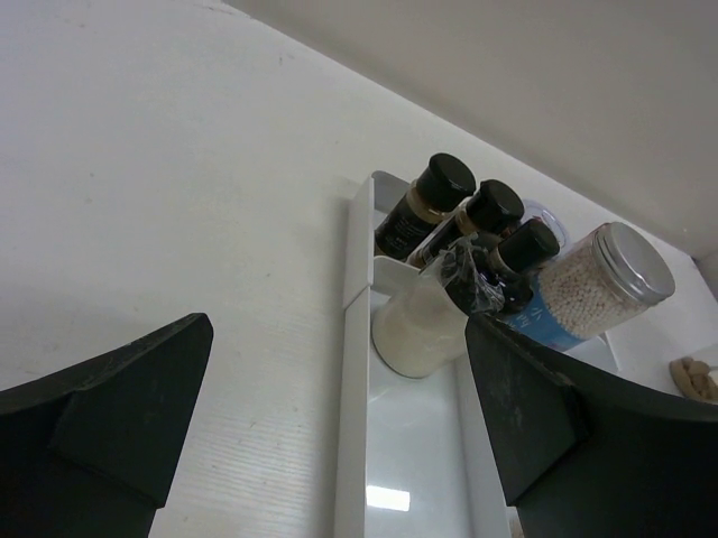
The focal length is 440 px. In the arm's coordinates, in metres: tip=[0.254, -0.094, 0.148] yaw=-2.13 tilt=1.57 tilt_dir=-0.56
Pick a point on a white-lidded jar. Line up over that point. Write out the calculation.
White-lidded jar: pixel (611, 277)
Going straight down, the gripper lands at: (225, 445)
Gap right in the image ≈ 0.183 m
Gap up in the image ≈ 0.086 m
Image right, in the arm's axes = (cos(yaw), sin(yaw)) = (cos(-2.13), sin(-2.13)) = (-0.531, -0.848)
Image up, in the arm's axes = (-sin(yaw), cos(yaw)) = (0.848, -0.531)
Move = gap right × image right + gap up × image up = 0.183 × (-0.531, -0.848) + 0.086 × (0.848, -0.531) = (-0.024, -0.201) m
Target = tip + move = (0.254, -0.094) + (-0.024, -0.201) = (0.230, -0.295) m
Length of the move = √((-0.024)² + (-0.201)²) = 0.202 m
Lined up already (within 0.02 m)? 0.202 ≥ 0.02, so no
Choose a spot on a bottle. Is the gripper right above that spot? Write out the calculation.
Bottle: pixel (447, 182)
Going straight down, the gripper lands at: (225, 445)
Gap right in the image ≈ 0.099 m
Gap up in the image ≈ 0.167 m
Image right, in the arm's axes = (cos(yaw), sin(yaw)) = (cos(-2.13), sin(-2.13)) = (-0.531, -0.848)
Image up, in the arm's axes = (-sin(yaw), cos(yaw)) = (0.848, -0.531)
Move = gap right × image right + gap up × image up = 0.099 × (-0.531, -0.848) + 0.167 × (0.848, -0.531) = (0.089, -0.173) m
Target = tip + move = (0.254, -0.094) + (0.089, -0.173) = (0.343, -0.267) m
Length of the move = √(0.089² + (-0.173)²) = 0.195 m
Lined up (within 0.02 m)? 0.195 ≥ 0.02, so no
